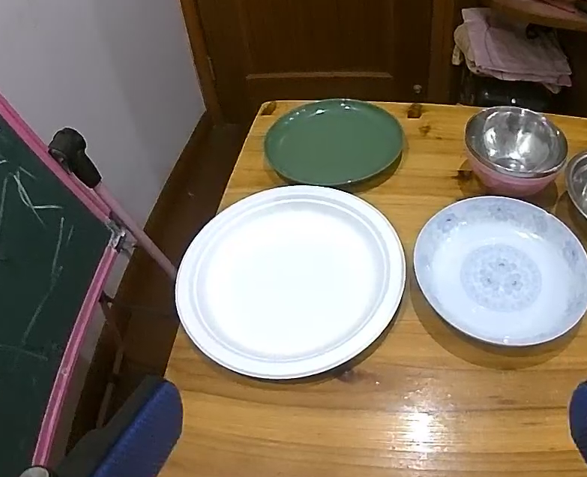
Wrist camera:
Prompt: Is point [492, 94] more distant from the camera than 650 mm? (Y/N)
Response: Y

Prompt: Is point [41, 322] more distant from the camera than 390 mm? (Y/N)
Response: Y

Prompt: Is point [188, 84] more distant from the camera than 800 mm? (Y/N)
Response: Y

Prompt: Is point [405, 364] more distant from the camera than 900 mm? (Y/N)
Response: N

Prompt: Is point [374, 146] more distant from the camera than 400 mm? (Y/N)
Response: Y

Prompt: Is point [462, 434] more distant from the camera than 770 mm? (Y/N)
Response: N

Prompt: Less than 200 mm from the camera: is that where point [440, 209] is? (Y/N)
Response: N

